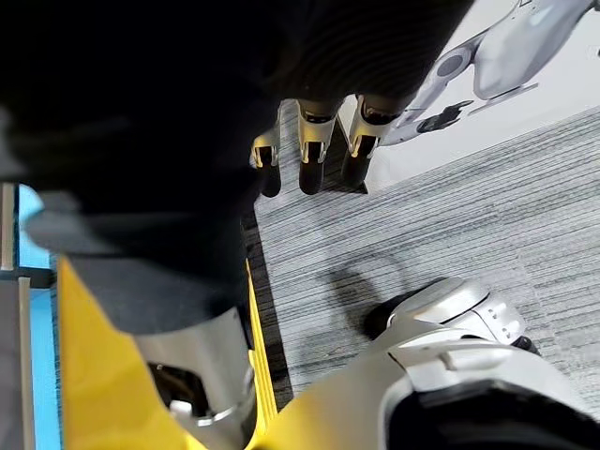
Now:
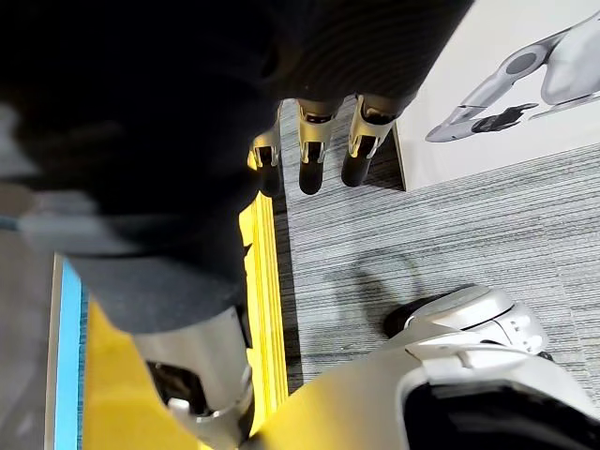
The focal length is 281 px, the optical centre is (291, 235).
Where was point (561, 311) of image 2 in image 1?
[525, 291]
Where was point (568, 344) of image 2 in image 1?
[536, 321]
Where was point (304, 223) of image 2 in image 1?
[275, 235]
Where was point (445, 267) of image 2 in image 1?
[414, 262]
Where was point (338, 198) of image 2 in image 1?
[306, 207]
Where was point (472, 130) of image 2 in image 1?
[418, 131]
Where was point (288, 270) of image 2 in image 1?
[265, 283]
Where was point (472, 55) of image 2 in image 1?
hidden
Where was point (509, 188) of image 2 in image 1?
[462, 180]
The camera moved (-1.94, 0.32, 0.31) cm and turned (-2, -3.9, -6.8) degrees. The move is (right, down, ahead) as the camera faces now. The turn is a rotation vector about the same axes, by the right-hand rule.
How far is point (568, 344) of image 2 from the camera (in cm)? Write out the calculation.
Match in image 1: (536, 321)
Lens distortion: too large to triangulate
Estimated depth ≈ 41.5 cm
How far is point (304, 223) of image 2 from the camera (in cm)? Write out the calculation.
Match in image 1: (275, 235)
Lens distortion: small
Without the rotation = (275, 235) rotated by (2, 3.9, 6.8) degrees = (295, 224)
Disparity in x = 295 - 304 = -9 px, too small to triangulate
Estimated depth ≈ 63.9 cm
